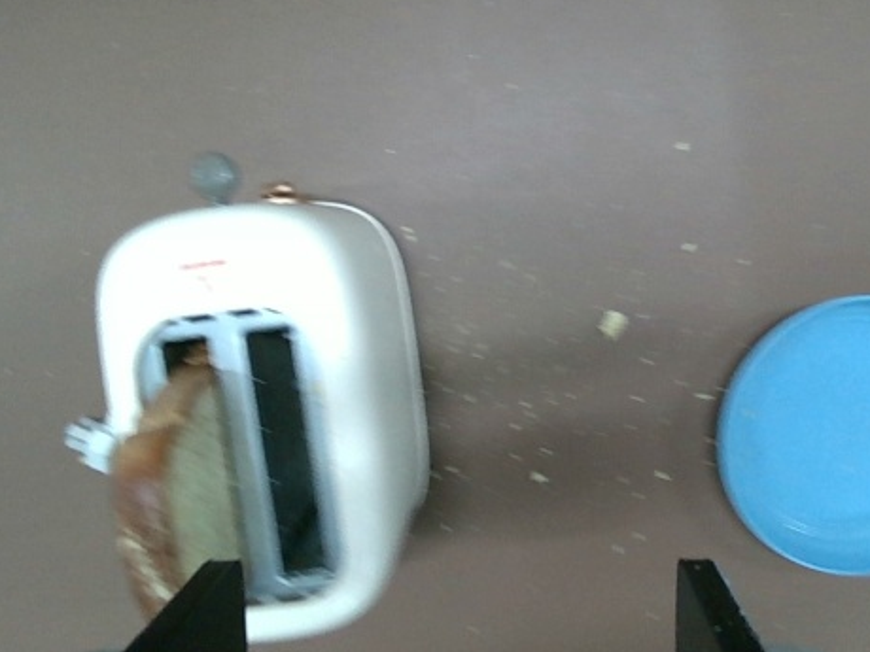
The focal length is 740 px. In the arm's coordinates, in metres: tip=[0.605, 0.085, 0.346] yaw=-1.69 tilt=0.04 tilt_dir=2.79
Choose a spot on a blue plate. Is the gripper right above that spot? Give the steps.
Blue plate: at (863, 429)
Going straight down, the gripper lands at: (499, 323)
Error right in the picture ≈ 0.261 m
Error up in the picture ≈ -0.083 m
Picture right, in the arm's axes = (cos(yaw), sin(yaw)) = (cos(-1.69), sin(-1.69)) = (-0.119, -0.993)
Picture up, in the arm's axes = (-sin(yaw), cos(yaw)) = (0.993, -0.119)
Move = error right × picture right + error up × picture up = 0.261 × (-0.119, -0.993) + (-0.083) × (0.993, -0.119) = (-0.113, -0.249) m
Goal = tip + move = (0.605, 0.085) + (-0.113, -0.249) = (0.492, -0.164) m
Distance to move = √((-0.113)² + (-0.249)²) = 0.273 m
Lined up (within 0.02 m)? 0.273 ≥ 0.02, so no
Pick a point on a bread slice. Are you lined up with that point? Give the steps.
Bread slice: at (173, 477)
Going straight down, the gripper lands at: (499, 323)
Error right in the picture ≈ -0.130 m
Error up in the picture ≈ -0.026 m
Picture right, in the arm's axes = (cos(yaw), sin(yaw)) = (cos(-1.69), sin(-1.69)) = (-0.119, -0.993)
Picture up, in the arm's axes = (-sin(yaw), cos(yaw)) = (0.993, -0.119)
Move = error right × picture right + error up × picture up = -0.130 × (-0.119, -0.993) + (-0.026) × (0.993, -0.119) = (-0.010, 0.132) m
Goal = tip + move = (0.605, 0.085) + (-0.010, 0.132) = (0.595, 0.217) m
Distance to move = √((-0.010)² + 0.132²) = 0.132 m
Lined up (within 0.02 m)? 0.132 ≥ 0.02, so no
